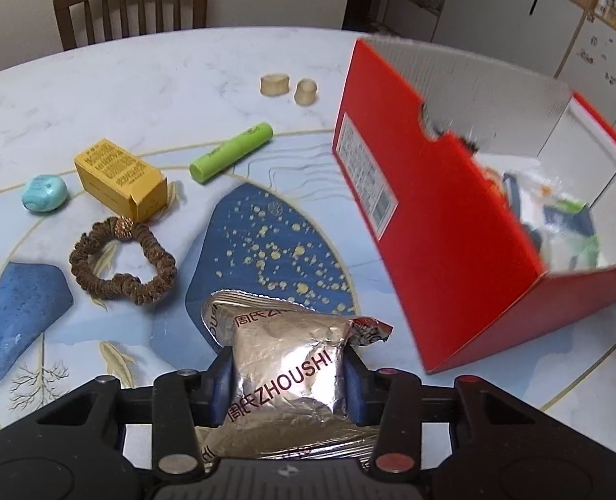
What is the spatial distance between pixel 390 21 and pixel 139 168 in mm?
3119

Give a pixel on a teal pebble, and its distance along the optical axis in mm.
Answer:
(42, 193), 221 mm

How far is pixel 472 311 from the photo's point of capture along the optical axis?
0.541 feet

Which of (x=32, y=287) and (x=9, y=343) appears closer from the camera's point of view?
(x=9, y=343)

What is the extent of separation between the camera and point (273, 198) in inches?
10.85

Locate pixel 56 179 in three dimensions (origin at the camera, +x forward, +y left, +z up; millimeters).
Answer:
(230, 188, 56)

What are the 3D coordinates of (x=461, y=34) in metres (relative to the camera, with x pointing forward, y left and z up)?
(2.001, -1.033, 1.431)

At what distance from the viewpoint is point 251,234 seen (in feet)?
0.83

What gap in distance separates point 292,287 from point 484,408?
0.530 feet

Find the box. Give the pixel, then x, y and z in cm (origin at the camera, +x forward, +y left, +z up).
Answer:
(439,213), at (18.5, -6.9, 1.9)

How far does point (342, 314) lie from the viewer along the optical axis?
225mm

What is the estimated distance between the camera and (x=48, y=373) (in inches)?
6.59

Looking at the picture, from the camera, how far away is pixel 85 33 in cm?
81.8

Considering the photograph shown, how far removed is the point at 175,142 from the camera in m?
0.30

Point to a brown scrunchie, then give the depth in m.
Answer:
[122,260], 0.222 m

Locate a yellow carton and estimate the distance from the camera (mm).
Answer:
[119,178], 224 mm

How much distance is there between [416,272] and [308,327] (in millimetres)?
98

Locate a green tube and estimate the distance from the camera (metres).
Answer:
(231,151), 0.281 metres

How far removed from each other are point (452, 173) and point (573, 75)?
6.545ft

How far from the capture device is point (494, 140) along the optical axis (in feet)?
1.17

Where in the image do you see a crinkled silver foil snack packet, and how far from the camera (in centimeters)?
(286, 332), 14.0 centimeters

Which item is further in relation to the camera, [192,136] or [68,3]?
[68,3]
